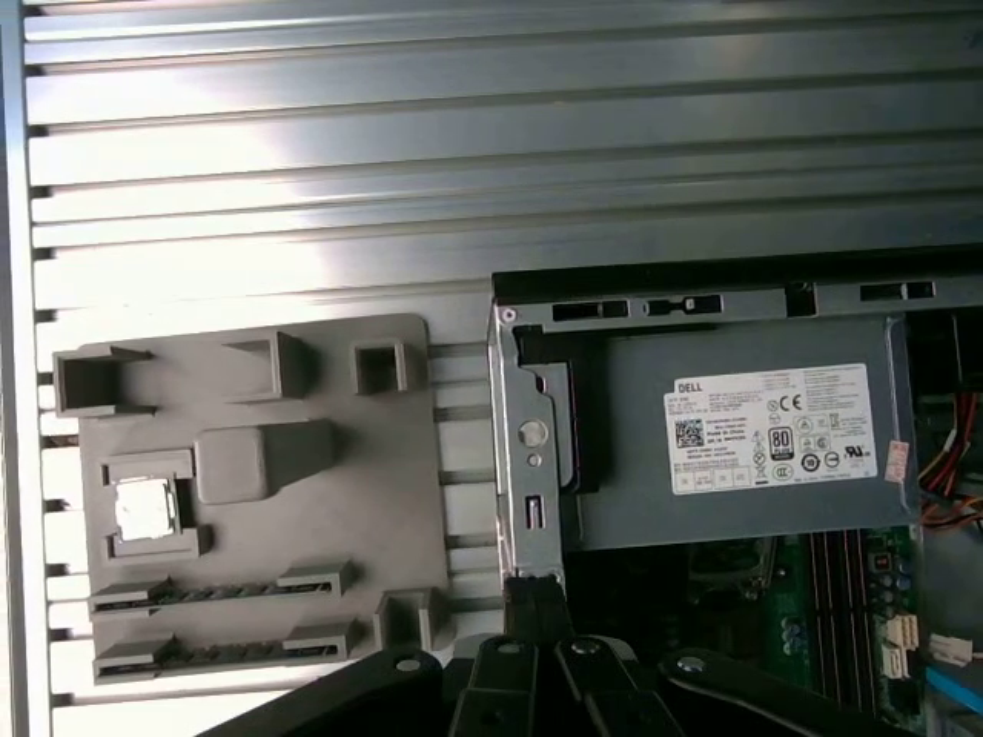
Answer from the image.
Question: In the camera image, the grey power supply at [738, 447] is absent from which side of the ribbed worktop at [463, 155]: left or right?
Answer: Left

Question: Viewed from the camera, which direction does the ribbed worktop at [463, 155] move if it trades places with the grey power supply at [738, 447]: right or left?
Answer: Right

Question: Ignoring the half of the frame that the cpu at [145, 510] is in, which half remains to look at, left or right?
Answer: Right

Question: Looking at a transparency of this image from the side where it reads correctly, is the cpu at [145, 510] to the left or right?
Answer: Left

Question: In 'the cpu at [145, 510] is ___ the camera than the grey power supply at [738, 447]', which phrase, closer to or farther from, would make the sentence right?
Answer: Farther from

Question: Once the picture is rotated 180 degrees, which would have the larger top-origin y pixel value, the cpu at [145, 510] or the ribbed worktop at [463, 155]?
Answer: The ribbed worktop

